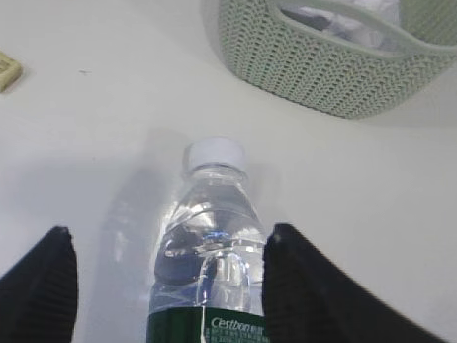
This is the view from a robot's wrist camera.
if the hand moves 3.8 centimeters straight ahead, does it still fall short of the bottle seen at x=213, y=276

yep

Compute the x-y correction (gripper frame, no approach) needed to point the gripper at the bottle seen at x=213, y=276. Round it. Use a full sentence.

To line the gripper up with the bottle seen at x=213, y=276 in its own frame, it should move 2 centimeters to the right and 7 centimeters down.

